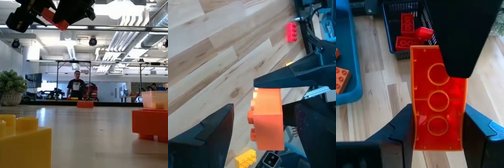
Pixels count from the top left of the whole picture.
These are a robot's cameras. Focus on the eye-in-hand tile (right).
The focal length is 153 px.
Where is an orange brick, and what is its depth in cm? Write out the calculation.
Location: (437, 107)
Endpoints: (411, 98), (466, 98)
Size in the image = 466 − 411 = 55 px
True size ≈ 3.3 cm
Distance = focal length × true size / size in the image = 153 × 3.3 / 55 = 9.2 cm
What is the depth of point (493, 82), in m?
0.368
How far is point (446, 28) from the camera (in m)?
0.061
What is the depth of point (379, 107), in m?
0.318
